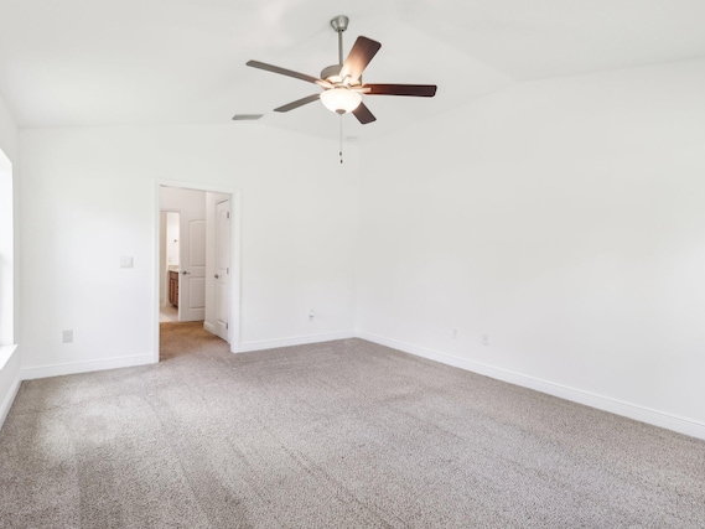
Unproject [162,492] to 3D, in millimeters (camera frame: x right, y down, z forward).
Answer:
(-1014, 1221, 2191)

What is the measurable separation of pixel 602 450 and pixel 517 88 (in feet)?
10.6

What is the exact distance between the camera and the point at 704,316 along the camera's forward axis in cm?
290

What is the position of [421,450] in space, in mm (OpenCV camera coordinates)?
(459, 1227, 2683)

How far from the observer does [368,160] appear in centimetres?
587

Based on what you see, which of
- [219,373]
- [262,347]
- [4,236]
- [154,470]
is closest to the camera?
[154,470]

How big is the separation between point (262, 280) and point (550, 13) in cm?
410

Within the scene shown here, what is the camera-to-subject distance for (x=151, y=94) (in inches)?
135

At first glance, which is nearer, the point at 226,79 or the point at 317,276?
the point at 226,79

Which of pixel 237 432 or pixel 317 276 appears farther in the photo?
pixel 317 276

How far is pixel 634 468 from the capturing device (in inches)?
97.9

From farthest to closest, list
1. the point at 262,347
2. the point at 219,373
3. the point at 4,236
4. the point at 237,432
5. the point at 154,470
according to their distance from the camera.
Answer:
the point at 262,347 > the point at 219,373 > the point at 4,236 > the point at 237,432 > the point at 154,470

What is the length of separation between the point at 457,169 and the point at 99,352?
4360 mm

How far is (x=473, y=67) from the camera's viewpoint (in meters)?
3.56

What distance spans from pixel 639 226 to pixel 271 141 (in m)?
4.16

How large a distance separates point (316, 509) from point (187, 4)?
2.72 m

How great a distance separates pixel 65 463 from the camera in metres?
2.46

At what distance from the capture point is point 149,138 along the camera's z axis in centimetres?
453

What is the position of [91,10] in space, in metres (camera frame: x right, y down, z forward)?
(-1.33, -1.29, 2.08)

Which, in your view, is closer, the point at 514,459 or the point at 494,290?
the point at 514,459

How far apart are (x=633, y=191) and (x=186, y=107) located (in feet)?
13.2

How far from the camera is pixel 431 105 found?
4.51 metres

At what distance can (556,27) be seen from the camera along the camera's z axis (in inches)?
107
